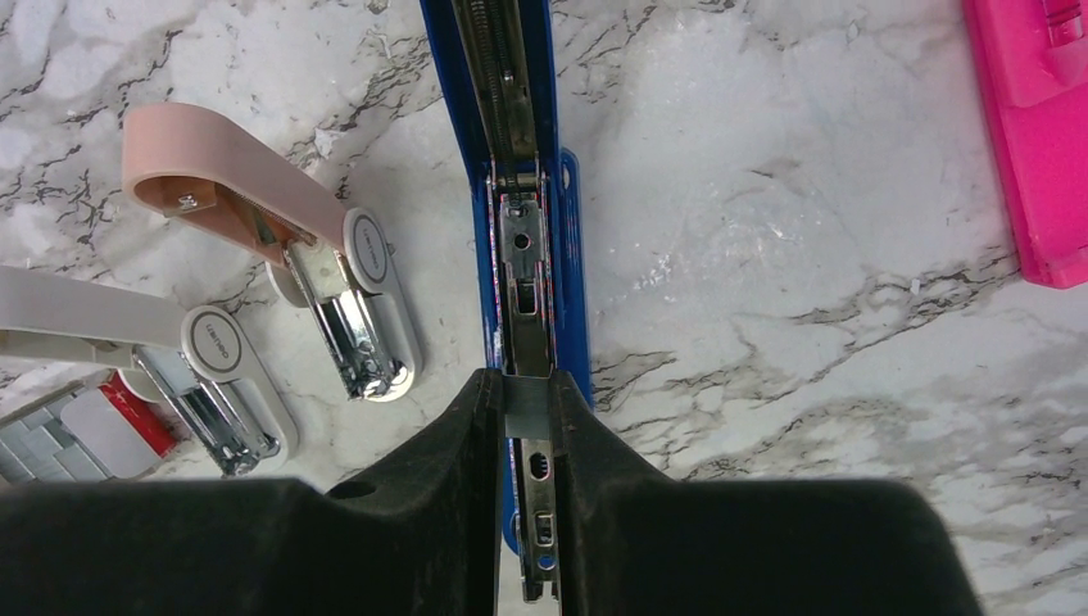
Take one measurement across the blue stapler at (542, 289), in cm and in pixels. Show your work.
Real span ≈ 3.1 cm
Opposite edges: (481, 299), (583, 284)
Span in pixels = sqrt((583 - 481)^2 + (299 - 284)^2) = 103 px
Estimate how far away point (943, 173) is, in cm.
16.3
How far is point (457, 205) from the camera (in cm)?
17.5
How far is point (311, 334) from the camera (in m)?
0.19
